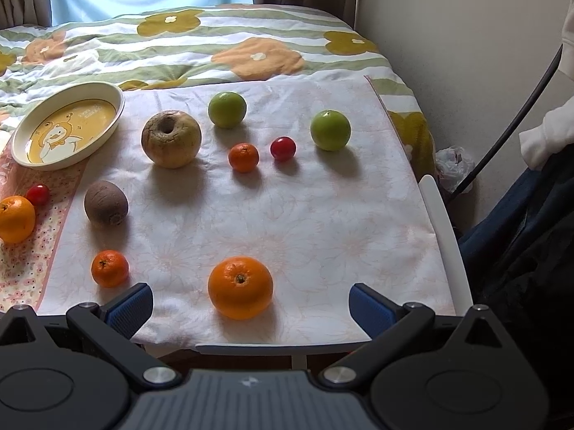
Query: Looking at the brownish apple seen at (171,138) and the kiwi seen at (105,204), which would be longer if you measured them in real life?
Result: The brownish apple.
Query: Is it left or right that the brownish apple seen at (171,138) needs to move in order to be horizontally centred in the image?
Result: Right.
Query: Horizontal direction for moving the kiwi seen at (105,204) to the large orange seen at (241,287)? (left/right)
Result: Right.
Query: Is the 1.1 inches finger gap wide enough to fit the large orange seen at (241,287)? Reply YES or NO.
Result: NO.
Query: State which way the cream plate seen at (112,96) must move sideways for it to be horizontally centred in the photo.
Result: Right.
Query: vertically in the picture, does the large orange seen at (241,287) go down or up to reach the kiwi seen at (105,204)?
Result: Up.
